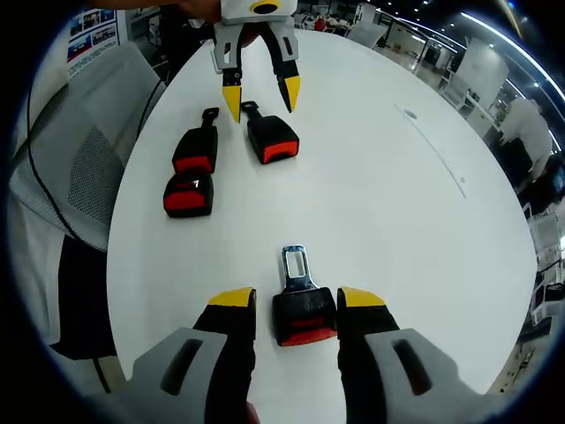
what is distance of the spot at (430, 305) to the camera 15.8 centimetres
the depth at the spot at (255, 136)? 21.4 centimetres
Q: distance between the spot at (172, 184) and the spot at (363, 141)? 28.3 centimetres
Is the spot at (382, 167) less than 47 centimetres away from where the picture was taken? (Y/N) Y
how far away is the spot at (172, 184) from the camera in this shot 16.1 centimetres
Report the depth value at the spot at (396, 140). 29.8 centimetres
